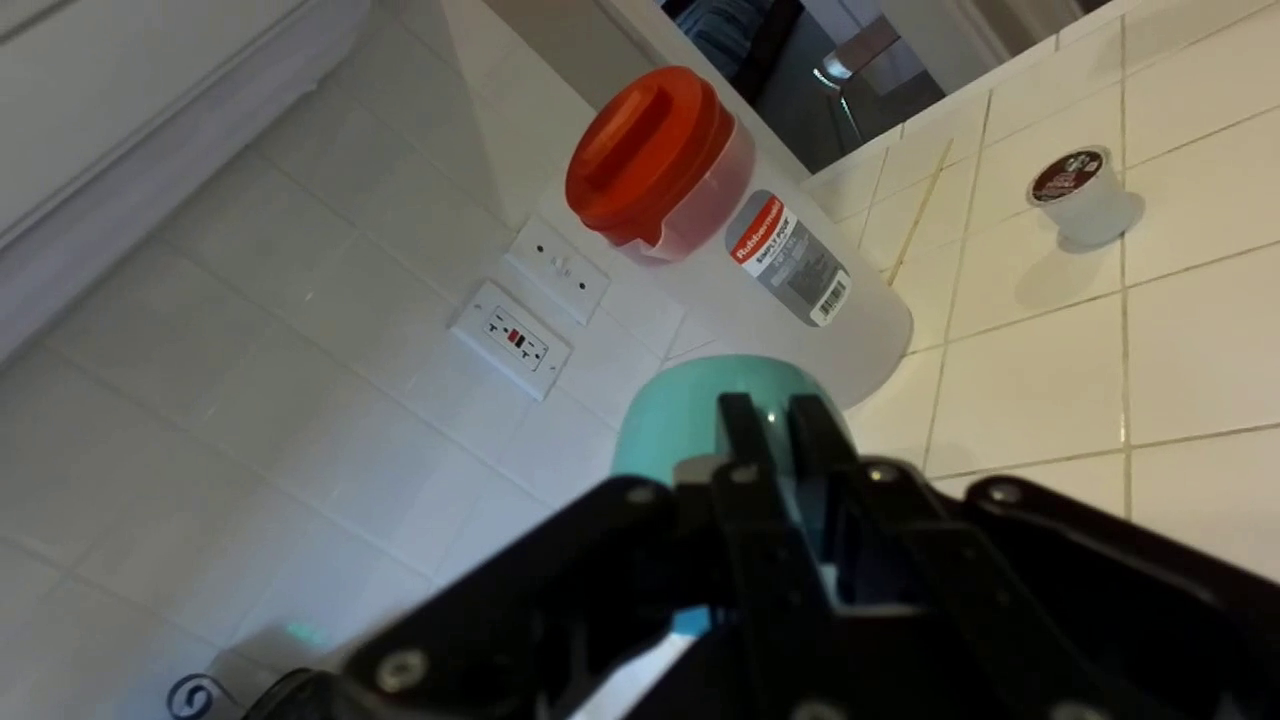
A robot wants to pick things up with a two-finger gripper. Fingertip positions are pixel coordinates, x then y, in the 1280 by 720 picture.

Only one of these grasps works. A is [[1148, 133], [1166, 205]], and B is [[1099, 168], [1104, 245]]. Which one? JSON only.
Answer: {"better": "B", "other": "slips"}

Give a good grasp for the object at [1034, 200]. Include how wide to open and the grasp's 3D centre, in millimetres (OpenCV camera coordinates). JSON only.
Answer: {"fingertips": [[1035, 242], [1151, 173]], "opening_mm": 71, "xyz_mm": [277, -94, 454]}

